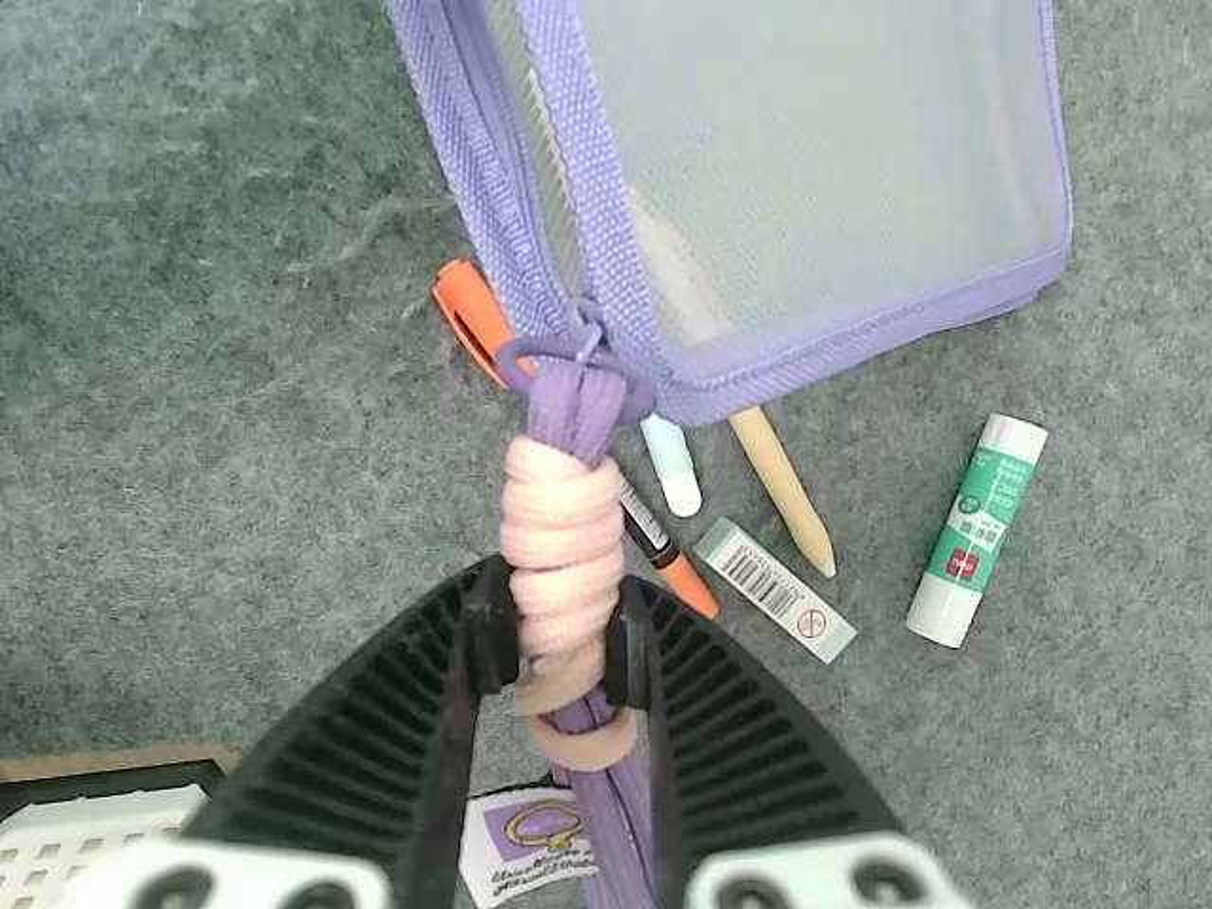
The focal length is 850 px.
The distance of the eraser at (764, 586) from the glue stick at (974, 500) is about 3 inches.
The picture puts the glue stick at a depth of 12 inches.
From the viewpoint of this photo, the eraser is 11 inches away.
